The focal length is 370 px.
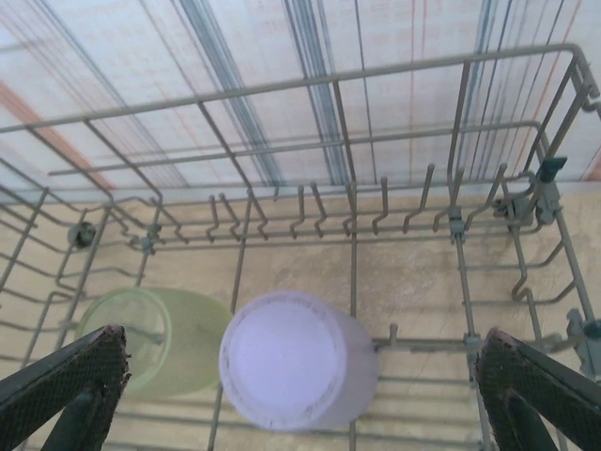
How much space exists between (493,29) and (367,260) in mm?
215

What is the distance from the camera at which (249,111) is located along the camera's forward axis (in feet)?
1.207

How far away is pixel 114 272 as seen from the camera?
43.3cm

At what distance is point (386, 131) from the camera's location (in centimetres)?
35.8

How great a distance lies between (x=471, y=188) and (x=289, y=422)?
29.2 centimetres

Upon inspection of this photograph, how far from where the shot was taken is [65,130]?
43.6 cm

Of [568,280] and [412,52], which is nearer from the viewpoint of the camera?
[412,52]

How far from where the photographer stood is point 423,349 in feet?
0.977

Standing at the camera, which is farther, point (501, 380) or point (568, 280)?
point (568, 280)

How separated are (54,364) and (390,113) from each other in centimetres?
32.6

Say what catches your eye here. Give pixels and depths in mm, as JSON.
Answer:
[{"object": "lavender cup", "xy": [299, 359], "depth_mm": 164}, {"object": "yellow-green cup", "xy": [155, 339], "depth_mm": 206}]

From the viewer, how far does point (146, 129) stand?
41.4cm

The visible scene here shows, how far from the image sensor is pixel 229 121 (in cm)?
38.3

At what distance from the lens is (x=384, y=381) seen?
12.04 inches

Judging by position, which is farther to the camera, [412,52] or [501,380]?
[412,52]

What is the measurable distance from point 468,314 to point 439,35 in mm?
213

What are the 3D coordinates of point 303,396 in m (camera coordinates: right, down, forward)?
(0.002, 0.074, 0.158)

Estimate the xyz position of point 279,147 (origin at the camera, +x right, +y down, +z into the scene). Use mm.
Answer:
(-19, -76, 373)
